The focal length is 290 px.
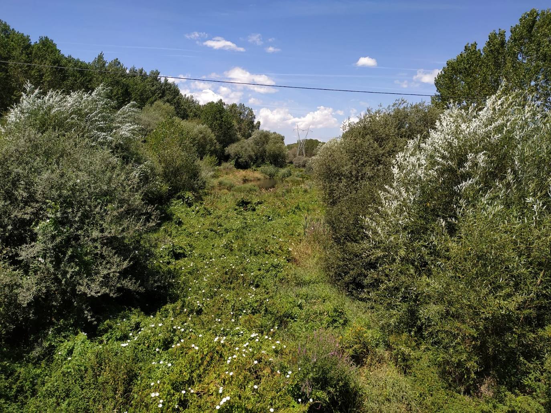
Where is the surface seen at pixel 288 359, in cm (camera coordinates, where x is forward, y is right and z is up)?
(449, 20, -236)

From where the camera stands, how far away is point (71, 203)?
6309mm

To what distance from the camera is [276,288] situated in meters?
7.71

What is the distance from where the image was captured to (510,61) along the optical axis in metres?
12.6

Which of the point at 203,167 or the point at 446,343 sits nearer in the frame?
the point at 446,343

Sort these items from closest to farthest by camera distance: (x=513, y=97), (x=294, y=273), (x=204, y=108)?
1. (x=513, y=97)
2. (x=294, y=273)
3. (x=204, y=108)

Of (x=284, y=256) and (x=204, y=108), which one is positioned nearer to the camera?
(x=284, y=256)

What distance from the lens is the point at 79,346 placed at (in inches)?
191

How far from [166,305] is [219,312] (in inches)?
49.0

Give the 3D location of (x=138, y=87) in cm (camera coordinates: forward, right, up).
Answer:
(3666, -1726, 1496)

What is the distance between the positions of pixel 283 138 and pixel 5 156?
43935mm

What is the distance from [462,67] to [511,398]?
51.6 feet

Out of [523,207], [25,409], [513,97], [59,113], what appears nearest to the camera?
[25,409]

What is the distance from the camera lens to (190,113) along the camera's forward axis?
47.7m

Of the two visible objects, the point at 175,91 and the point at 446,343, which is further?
the point at 175,91

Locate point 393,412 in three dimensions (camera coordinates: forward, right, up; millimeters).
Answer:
(4359, 1770, -3090)

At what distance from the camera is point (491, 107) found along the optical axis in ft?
19.7

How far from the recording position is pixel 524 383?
13.4ft

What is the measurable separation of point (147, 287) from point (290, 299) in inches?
131

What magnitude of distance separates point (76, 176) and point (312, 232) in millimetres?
7857

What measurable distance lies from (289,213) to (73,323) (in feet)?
35.8

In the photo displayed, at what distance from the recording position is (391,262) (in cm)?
647

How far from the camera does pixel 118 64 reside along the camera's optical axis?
4681 centimetres
